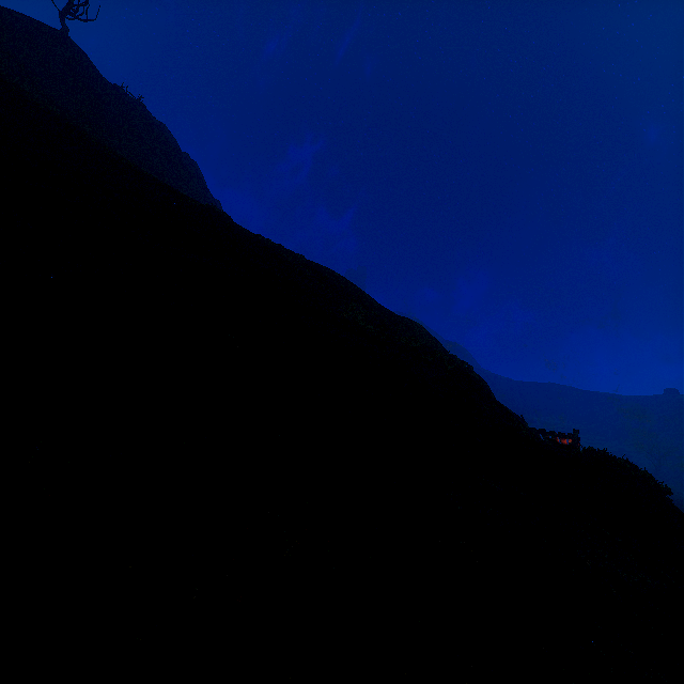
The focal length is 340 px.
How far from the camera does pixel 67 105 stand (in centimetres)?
1947

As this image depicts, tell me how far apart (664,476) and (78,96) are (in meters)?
90.3

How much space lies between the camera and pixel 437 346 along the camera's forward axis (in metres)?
16.4

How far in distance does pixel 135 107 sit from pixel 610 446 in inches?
3949

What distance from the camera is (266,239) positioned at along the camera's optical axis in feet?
41.9

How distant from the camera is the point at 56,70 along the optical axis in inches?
798

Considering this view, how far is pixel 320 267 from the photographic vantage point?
13.3 meters

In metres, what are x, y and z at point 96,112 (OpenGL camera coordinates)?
(-14.89, 13.92, -20.77)

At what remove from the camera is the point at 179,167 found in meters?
27.8

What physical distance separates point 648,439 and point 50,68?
4293 inches

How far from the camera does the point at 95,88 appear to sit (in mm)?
21875

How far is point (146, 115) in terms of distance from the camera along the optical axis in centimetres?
2647

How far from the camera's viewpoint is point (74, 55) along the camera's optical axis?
21594mm

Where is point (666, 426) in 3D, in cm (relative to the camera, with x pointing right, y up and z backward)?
(7273, -1905, -7669)

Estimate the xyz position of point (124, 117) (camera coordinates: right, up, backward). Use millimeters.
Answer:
(-14895, 15407, -23422)
